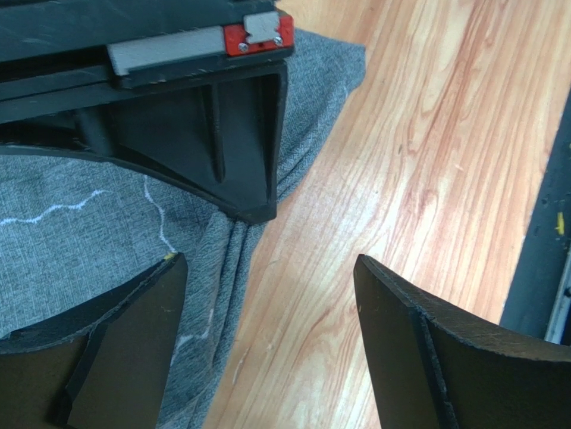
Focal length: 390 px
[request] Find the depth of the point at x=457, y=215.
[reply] approximately 8.4 in
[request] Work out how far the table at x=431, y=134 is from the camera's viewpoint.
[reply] approximately 8.7 in
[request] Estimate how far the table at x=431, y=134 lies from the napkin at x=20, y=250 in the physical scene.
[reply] approximately 9.1 in
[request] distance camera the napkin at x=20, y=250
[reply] approximately 7.6 in
